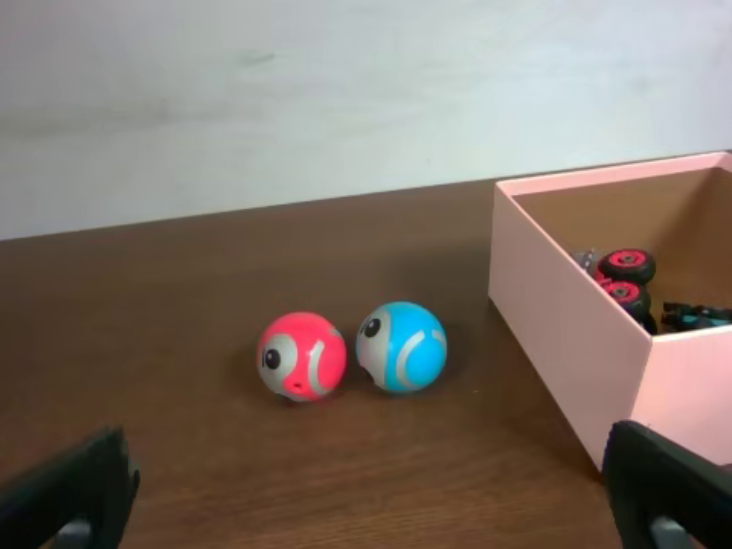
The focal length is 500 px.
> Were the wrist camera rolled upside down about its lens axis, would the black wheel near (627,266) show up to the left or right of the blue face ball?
Left
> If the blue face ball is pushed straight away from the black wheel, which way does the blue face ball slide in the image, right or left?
Left
